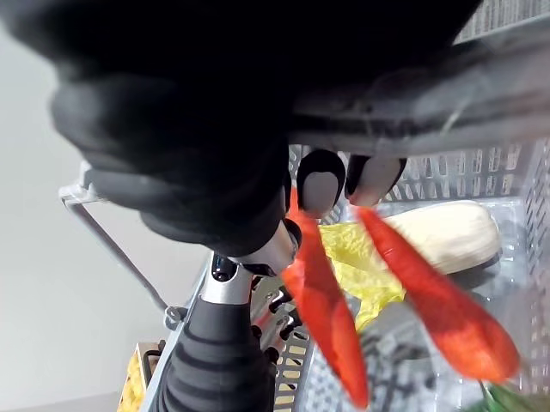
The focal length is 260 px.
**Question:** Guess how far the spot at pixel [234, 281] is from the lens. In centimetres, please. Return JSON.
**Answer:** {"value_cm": 18.2}

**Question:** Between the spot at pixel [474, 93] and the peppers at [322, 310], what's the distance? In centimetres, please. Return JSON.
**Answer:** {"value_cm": 16.9}

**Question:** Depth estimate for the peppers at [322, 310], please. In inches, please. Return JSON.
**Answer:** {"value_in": 7.7}

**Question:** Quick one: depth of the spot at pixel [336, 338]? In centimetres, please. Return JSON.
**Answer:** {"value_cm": 18.9}

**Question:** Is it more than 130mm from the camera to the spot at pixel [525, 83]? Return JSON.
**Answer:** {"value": false}

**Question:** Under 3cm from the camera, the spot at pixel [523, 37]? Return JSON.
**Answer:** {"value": false}

